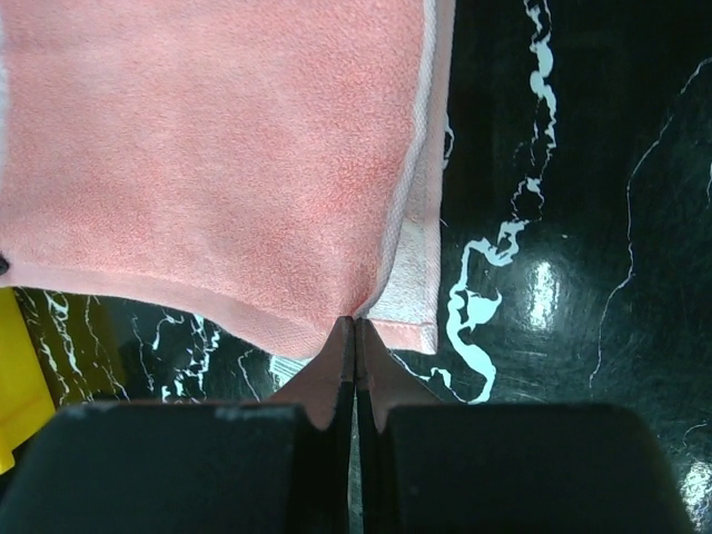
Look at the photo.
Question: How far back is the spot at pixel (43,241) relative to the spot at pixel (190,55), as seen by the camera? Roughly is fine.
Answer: 4 centimeters

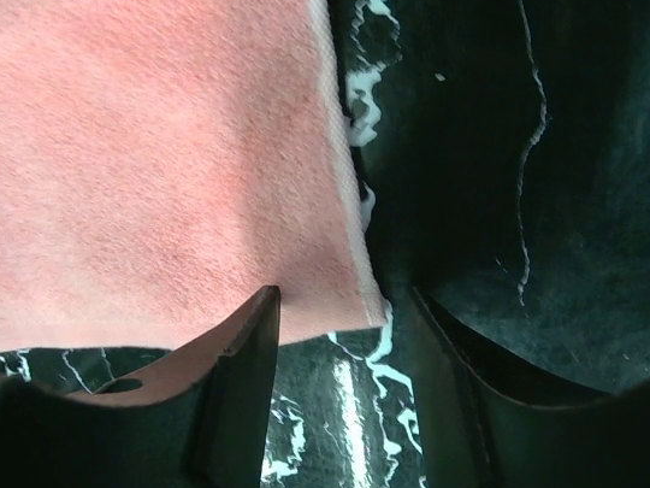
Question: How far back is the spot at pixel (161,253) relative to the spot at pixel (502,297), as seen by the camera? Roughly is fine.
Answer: 2 centimeters

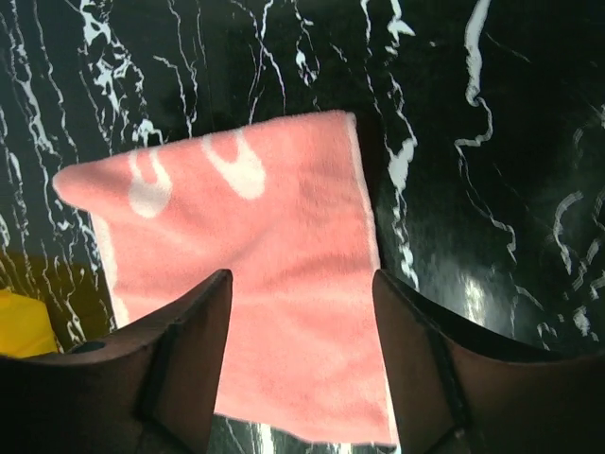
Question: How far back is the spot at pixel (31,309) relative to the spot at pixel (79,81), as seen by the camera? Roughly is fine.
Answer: 10 centimeters

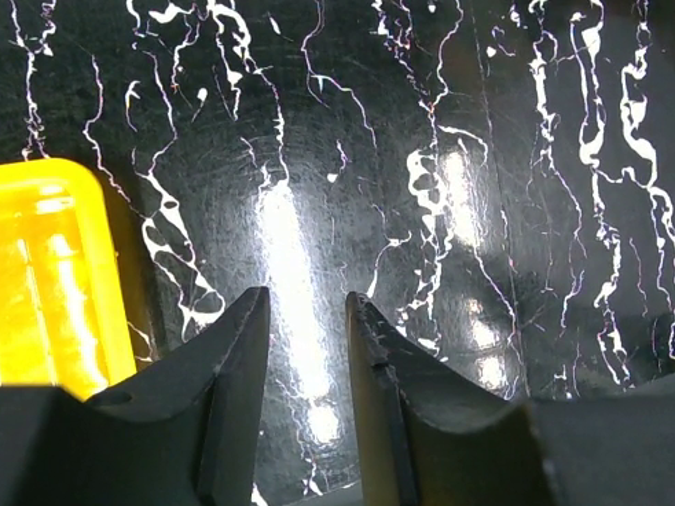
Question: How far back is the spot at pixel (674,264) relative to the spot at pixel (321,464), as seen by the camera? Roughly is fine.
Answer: 7 centimeters

